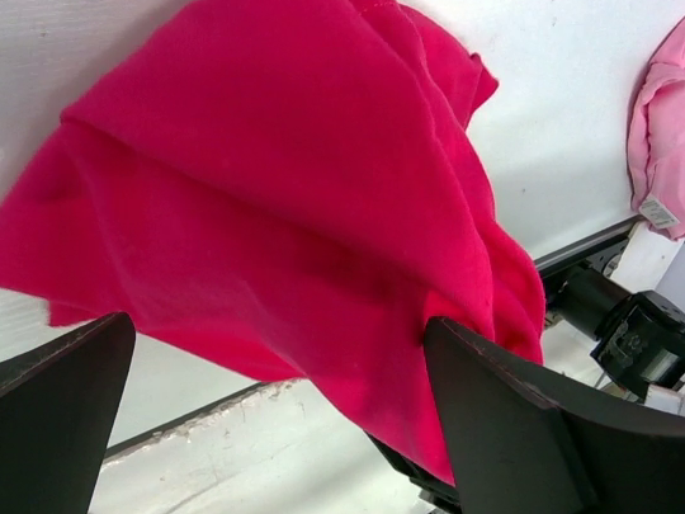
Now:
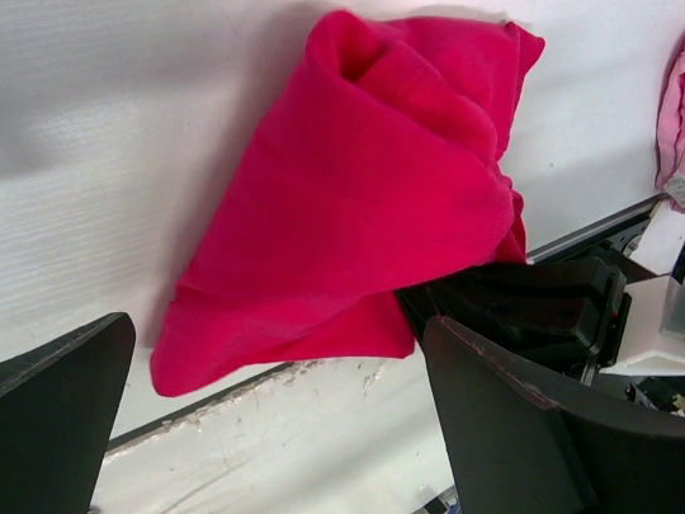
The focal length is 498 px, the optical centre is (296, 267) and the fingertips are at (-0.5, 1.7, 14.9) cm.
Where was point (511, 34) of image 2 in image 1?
[474, 62]
